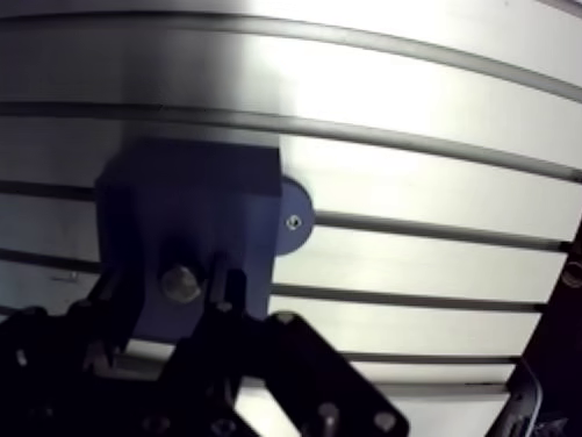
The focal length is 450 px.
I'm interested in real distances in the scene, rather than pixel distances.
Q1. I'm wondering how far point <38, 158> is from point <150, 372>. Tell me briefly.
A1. Somewhere around 16.4 centimetres.

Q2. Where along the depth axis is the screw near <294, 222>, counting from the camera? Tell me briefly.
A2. Looks like 23.9 centimetres.

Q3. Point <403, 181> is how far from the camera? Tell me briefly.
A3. 24.1 centimetres.

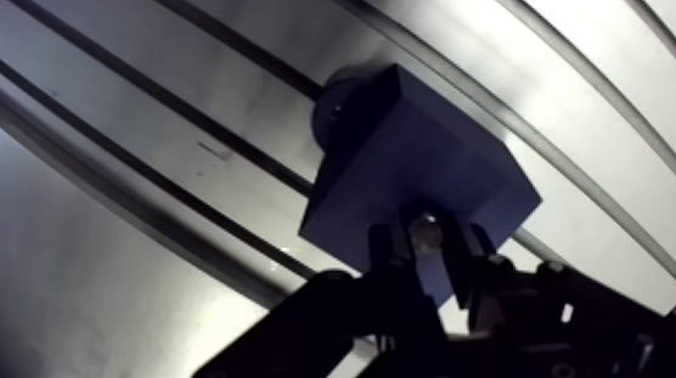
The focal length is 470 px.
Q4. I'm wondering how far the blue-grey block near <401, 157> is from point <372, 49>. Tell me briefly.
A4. Somewhere around 7.9 centimetres.

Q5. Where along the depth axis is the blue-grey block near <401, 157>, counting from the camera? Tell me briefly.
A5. Looks like 17.6 centimetres.

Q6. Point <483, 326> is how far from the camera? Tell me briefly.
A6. 13.0 centimetres.

